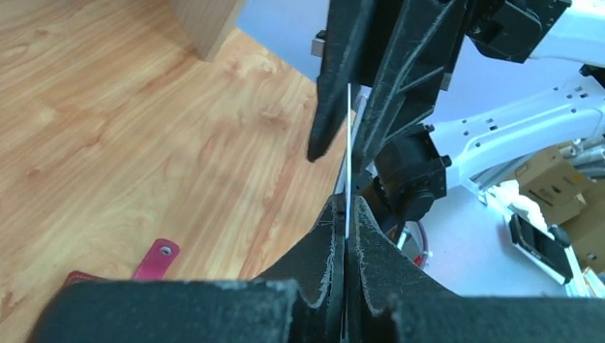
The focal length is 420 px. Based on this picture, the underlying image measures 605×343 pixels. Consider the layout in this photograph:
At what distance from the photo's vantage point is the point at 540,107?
0.428 m

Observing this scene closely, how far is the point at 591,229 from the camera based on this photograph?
2.897 metres

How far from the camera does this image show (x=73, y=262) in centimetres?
34.0

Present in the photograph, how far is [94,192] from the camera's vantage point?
15.12 inches

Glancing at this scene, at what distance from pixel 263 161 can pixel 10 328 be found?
0.960ft

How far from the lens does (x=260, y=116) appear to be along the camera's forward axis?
57.5cm

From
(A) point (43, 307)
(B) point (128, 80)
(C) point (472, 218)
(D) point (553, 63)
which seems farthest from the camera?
(C) point (472, 218)

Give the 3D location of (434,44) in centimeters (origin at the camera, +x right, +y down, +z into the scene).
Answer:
(6.2, -6.0, 19.0)

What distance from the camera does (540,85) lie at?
658 mm

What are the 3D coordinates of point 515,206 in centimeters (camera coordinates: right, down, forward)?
(45.7, 7.6, 85.4)

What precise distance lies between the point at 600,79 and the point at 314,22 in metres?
0.442

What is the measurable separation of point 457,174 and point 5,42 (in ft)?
1.549

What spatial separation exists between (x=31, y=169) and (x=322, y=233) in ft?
1.140

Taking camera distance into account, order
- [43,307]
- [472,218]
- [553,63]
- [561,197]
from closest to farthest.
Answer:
[43,307]
[553,63]
[472,218]
[561,197]

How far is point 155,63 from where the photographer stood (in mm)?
527

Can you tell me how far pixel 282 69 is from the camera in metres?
0.683

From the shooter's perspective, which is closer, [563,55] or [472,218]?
[563,55]

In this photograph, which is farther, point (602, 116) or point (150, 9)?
point (150, 9)

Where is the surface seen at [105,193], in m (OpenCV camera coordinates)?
(-0.172, 0.019, 0.390)

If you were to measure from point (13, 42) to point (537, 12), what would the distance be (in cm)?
47.8

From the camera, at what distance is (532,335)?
2.9cm

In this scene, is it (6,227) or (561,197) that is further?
(561,197)

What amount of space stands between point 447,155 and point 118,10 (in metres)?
0.448
